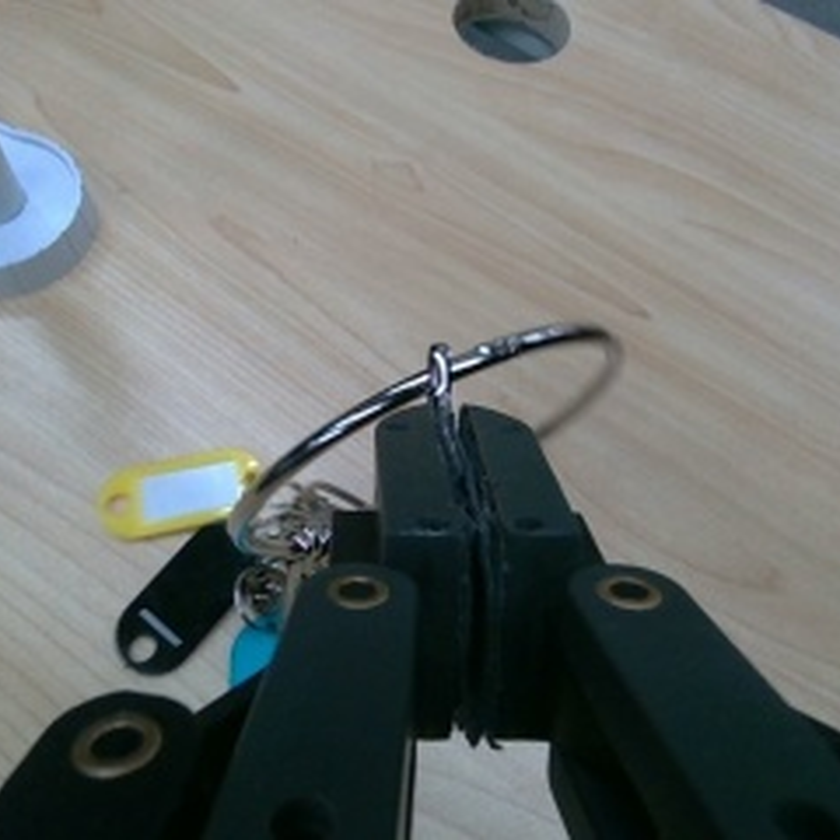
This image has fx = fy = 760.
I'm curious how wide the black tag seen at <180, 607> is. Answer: Approximately 0.8 in.
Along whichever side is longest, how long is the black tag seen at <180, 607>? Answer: Approximately 1.6 in.
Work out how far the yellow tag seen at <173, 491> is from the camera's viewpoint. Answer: Approximately 8.7 in.
